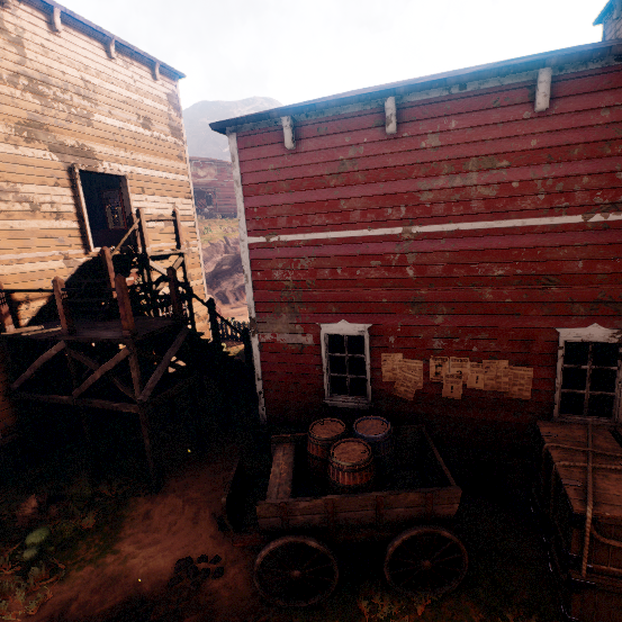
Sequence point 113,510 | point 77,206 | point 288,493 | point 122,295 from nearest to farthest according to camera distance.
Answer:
point 288,493
point 122,295
point 113,510
point 77,206

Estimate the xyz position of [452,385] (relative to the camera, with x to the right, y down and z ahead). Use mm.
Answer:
(2536, 1322, 6334)

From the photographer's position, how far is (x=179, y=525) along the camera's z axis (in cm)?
673

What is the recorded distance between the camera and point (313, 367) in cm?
729

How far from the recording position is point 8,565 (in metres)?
6.26

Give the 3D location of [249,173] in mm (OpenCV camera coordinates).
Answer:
(-1158, -2599, 6841)

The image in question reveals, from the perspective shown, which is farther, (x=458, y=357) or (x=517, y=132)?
(x=458, y=357)

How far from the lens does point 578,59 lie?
4571 millimetres

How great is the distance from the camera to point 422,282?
616 centimetres

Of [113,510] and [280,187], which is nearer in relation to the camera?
[280,187]

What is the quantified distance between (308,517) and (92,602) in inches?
140

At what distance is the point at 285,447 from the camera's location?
620 cm

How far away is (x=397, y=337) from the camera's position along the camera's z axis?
653 centimetres

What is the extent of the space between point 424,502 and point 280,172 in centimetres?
580

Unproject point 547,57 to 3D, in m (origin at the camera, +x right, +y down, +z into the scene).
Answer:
(3.16, -3.38, 4.66)

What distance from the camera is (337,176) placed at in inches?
246

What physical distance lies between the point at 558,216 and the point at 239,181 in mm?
5438

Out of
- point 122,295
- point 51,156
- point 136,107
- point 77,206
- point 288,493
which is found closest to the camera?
point 288,493

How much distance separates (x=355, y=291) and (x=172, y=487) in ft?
18.7

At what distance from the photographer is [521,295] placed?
563 centimetres

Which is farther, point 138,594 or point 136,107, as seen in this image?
point 136,107

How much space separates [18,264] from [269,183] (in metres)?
6.55

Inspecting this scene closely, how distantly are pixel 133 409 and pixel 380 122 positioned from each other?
699 cm
